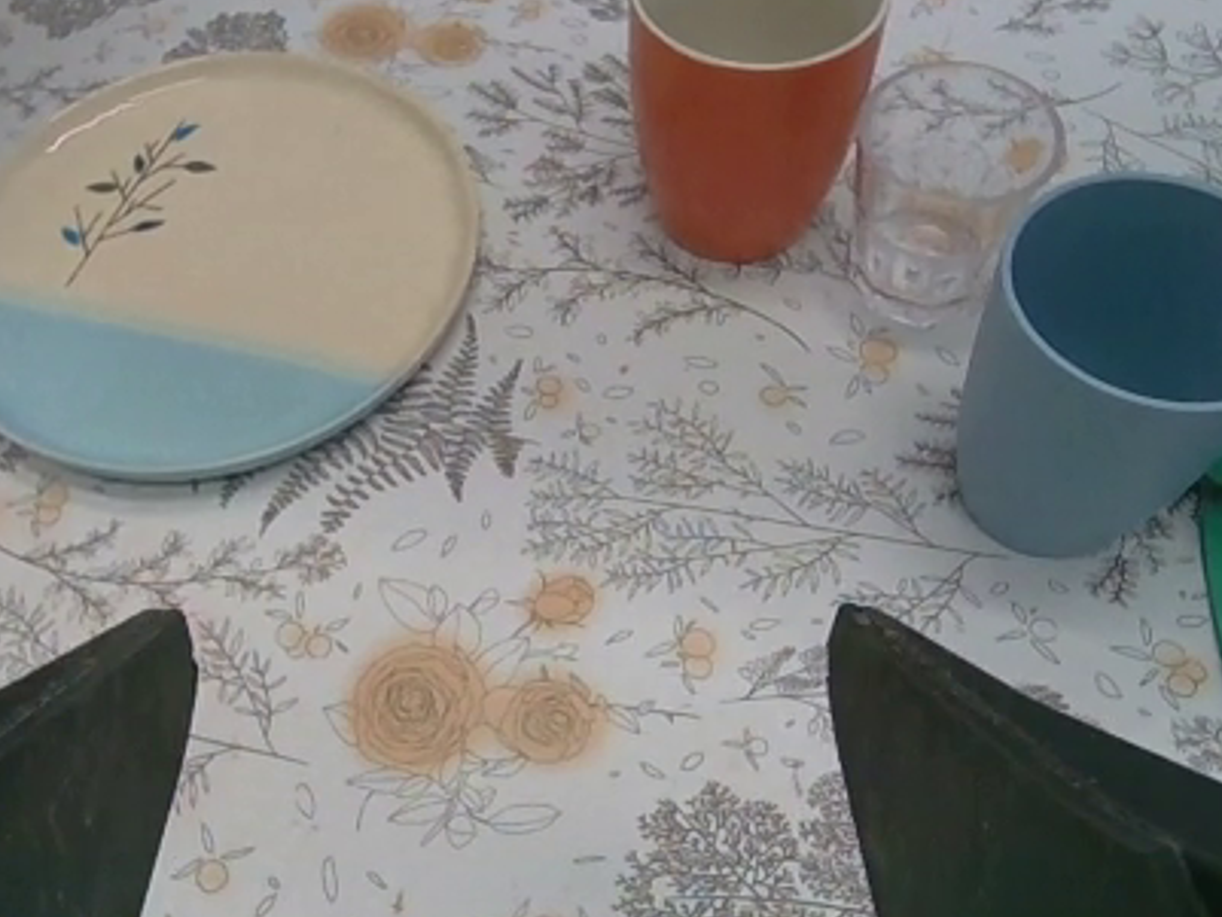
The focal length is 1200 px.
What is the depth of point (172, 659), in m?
0.139
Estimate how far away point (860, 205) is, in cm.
40.5
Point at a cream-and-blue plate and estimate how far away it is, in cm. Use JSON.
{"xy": [223, 254], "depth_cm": 46.2}
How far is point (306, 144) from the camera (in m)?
0.490
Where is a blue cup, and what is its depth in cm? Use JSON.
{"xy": [1159, 309], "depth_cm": 34.2}
